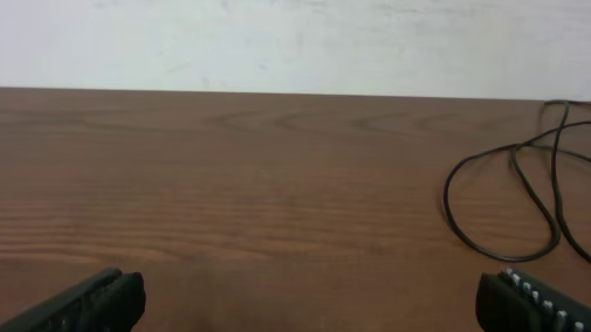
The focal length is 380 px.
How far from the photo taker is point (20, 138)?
464 mm

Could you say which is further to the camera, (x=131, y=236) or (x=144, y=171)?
(x=144, y=171)

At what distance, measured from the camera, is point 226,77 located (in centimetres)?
58.7

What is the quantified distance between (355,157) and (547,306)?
15.47 inches

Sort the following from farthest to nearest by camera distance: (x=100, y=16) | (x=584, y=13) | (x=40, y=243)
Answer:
(x=584, y=13)
(x=100, y=16)
(x=40, y=243)

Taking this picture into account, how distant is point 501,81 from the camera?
0.632m

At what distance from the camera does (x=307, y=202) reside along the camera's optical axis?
385 millimetres

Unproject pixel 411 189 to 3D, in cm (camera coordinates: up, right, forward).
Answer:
(-2.6, 12.7, 41.1)

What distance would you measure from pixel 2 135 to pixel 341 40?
46.0 centimetres

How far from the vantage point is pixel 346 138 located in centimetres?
50.0

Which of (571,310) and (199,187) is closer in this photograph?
(571,310)

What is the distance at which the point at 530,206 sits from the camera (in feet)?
1.293

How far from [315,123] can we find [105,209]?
283 millimetres

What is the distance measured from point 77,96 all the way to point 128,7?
5.97 inches

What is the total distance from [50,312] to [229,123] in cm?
45.6

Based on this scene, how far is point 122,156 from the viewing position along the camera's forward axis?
44.2cm

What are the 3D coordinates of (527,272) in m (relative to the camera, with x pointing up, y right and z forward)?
(-0.092, 0.200, 0.318)

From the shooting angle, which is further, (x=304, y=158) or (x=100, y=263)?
(x=304, y=158)

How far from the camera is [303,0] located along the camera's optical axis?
535 mm

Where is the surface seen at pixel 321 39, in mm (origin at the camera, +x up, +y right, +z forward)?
(192, 39, 567)

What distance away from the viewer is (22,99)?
549 mm

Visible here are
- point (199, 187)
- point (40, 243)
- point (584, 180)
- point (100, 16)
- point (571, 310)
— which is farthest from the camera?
point (100, 16)

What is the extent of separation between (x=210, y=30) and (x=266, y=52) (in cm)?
8.5
